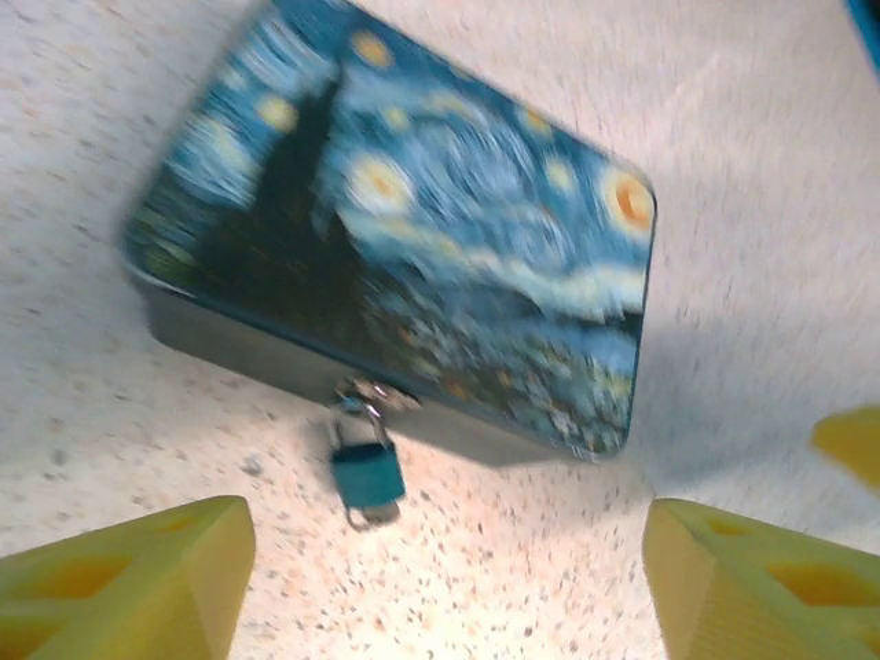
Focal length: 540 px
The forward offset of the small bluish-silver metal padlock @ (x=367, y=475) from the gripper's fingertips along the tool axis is 8.4 centimeters.
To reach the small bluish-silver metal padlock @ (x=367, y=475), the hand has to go left.
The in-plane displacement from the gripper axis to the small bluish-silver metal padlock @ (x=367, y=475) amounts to 2.9 centimeters left and 6.5 centimeters down.
